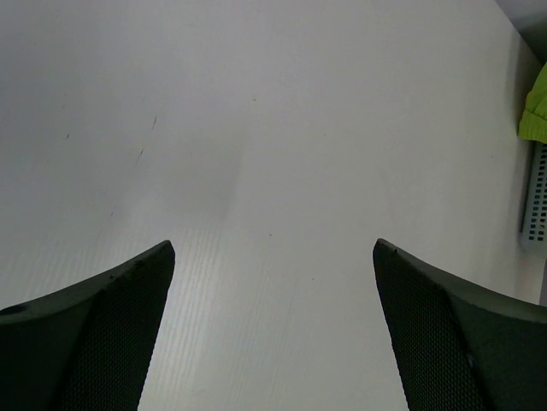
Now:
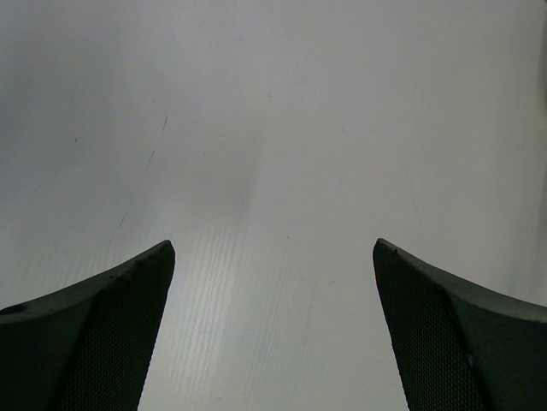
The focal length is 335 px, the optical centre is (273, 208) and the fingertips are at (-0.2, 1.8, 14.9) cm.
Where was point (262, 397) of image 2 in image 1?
[244, 391]
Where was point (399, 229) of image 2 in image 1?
[376, 230]
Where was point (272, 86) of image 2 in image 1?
[258, 88]
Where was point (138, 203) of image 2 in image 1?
[125, 200]
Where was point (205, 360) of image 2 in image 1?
[189, 352]
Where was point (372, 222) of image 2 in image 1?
[350, 222]
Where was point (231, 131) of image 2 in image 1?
[216, 132]
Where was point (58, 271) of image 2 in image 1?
[47, 263]
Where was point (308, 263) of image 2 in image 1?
[289, 260]
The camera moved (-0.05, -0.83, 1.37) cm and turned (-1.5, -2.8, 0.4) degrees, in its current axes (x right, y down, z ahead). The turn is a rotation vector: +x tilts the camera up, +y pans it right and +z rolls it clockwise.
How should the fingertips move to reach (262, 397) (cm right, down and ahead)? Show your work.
In image 1: (244, 391)
Lens distortion: small
Corrected for the turn = (244, 391) rotated by (1.5, 2.8, -0.4) degrees = (262, 379)
Shift in y = 379 − 397 = -18 px
Pixels from centre = 379 − 208 = 171 px
Depth = (focal length × move down − pixels from centre × move ahead) / shift = (335 × (-0.83) − 171 × 1.37) / (-18) = (-278.05 − 234.27) / (-18) = -512.32 / (-18) = 28.5 cm
Right of the camera ≈ -0.9 cm
Down from the camera ≈ 16.3 cm
Offset = (right, down, depth) − fingertips = (-0.9, 16.3, 28.5) − (-0.2, 1.8, 14.9) = (-0.7, 14.5, 13.6) cm
Would the fingertips close on that exact spot? no
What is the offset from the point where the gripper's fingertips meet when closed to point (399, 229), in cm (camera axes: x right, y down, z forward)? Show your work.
In image 1: (376, 230)
Lens distortion: small
Corrected for the turn = (376, 230) rotated by (1.5, 2.8, -0.4) degrees = (394, 221)
Shift in y = 221 − 229 = -8 px, too small to triangulate
Depth by eye ≈ 35.3 cm
Right of the camera ≈ 13.4 cm
Down from the camera ≈ 2.3 cm
Offset = (right, down, depth) − fingertips = (13.4, 2.3, 35.3) − (-0.2, 1.8, 14.9) = (13.6, 0.5, 20.4) cm
Would the fingertips close on that exact spot? no
